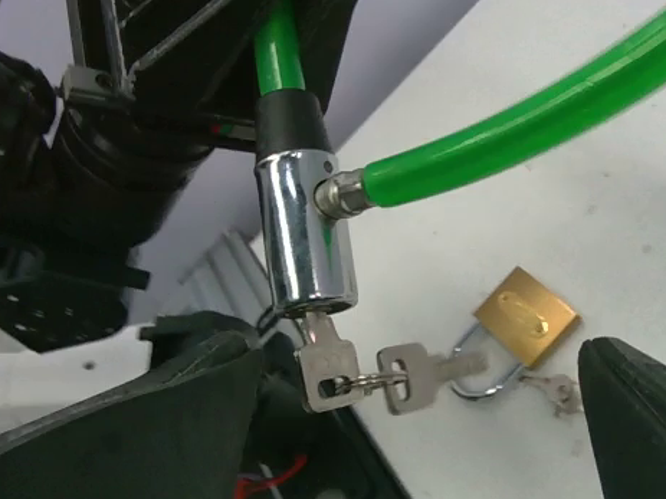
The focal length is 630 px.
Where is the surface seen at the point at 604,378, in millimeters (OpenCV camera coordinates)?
(56, 27, 122)

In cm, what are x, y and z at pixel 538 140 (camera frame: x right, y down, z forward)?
(3.9, -2.1, 11.5)

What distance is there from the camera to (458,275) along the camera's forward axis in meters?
0.50

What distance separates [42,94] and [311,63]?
133mm

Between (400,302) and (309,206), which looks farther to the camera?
(400,302)

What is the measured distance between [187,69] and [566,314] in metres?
0.31

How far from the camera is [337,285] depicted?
154mm

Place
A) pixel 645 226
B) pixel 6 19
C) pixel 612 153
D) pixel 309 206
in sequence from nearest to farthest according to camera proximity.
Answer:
1. pixel 309 206
2. pixel 645 226
3. pixel 612 153
4. pixel 6 19

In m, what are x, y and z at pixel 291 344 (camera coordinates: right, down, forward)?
(-0.036, 0.086, 0.576)

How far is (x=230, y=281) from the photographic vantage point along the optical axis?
27.47 inches

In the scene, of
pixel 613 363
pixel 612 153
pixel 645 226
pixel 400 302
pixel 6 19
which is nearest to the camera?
pixel 613 363

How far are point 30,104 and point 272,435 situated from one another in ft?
0.99

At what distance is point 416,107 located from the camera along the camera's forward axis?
650mm

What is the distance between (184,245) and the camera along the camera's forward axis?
740mm

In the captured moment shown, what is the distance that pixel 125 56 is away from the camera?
19.3cm

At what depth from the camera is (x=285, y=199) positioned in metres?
0.16

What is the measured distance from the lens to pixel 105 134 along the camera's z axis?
0.25 meters

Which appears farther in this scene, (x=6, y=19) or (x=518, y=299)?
(x=6, y=19)

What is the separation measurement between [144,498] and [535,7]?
627 mm

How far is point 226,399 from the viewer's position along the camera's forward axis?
0.13 metres

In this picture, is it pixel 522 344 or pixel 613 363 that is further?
pixel 522 344

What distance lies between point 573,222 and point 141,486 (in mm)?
419

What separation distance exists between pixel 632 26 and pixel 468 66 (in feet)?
0.55
